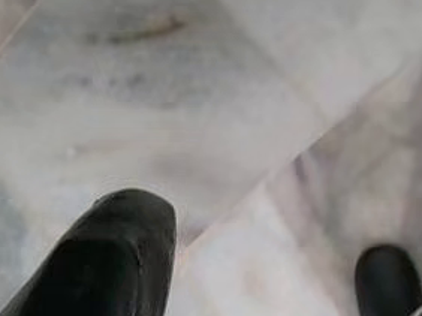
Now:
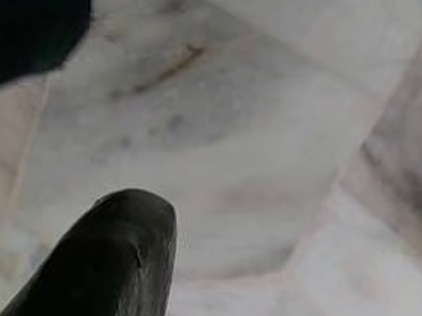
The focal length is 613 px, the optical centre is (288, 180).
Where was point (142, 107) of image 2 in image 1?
[111, 56]
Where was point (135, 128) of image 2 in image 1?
[98, 73]
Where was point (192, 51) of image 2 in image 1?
[173, 23]
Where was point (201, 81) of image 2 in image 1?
[172, 51]
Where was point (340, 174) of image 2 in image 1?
[268, 176]
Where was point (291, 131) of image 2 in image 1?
[237, 122]
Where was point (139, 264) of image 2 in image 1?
on the gripper
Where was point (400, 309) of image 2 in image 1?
out of view
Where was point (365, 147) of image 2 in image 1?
[299, 160]
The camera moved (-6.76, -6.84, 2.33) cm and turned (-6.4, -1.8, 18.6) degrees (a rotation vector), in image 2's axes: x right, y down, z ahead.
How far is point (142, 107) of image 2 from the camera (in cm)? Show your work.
Match in image 1: (111, 56)
Lens distortion: small
With the camera's turn undone = (111, 56) rotated by (6.4, 1.8, -18.6) degrees = (86, 47)
Parallax in y = 47 − 107 = -60 px
Pixels from centre = 47 − 180 = -133 px
Depth = (focal length × move down − pixels from centre × move ahead) / parallax = (613 × (-6.84) − (-133) × 2.33) / (-60) = (-4192.92 − (-309.89)) / (-60) = -3883.03 / (-60) = 64.7 cm
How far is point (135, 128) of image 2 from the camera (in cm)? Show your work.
Match in image 1: (98, 73)
Lens distortion: small
With the camera's turn undone = (98, 73) rotated by (6.4, 1.8, -18.6) degrees = (80, 68)
Parallax in y = 68 − 128 = -60 px
Pixels from centre = 68 − 180 = -112 px
Depth = (focal length × move down − pixels from centre × move ahead) / parallax = (613 × (-6.84) − (-112) × 2.33) / (-60) = (-4192.92 − (-260.96)) / (-60) = -3931.96 / (-60) = 65.5 cm
